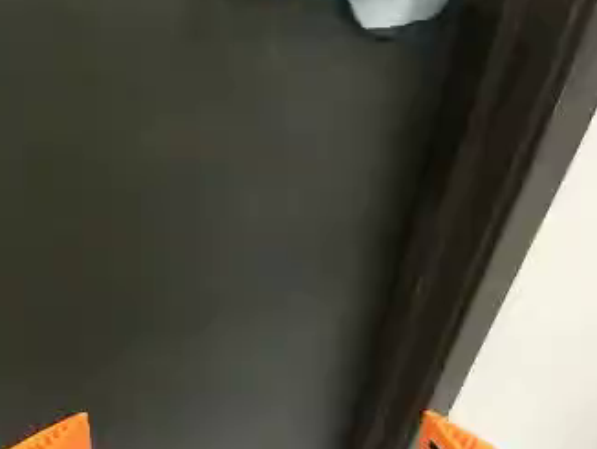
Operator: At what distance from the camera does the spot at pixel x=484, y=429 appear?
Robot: 22.6 in
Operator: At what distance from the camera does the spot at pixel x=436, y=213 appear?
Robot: 15.9 in
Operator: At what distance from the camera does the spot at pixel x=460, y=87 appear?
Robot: 14.5 in
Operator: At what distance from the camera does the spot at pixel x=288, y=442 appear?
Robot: 20.9 in
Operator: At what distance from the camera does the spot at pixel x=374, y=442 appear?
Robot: 21.0 in
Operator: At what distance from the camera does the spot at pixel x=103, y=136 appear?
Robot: 11.3 in
